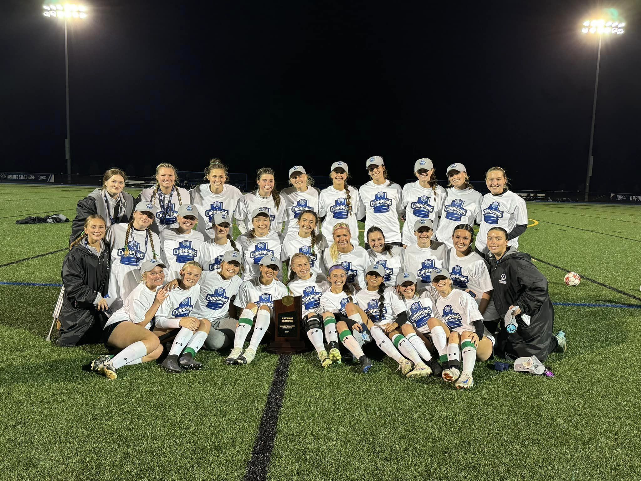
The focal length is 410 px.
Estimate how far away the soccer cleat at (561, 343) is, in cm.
422.3
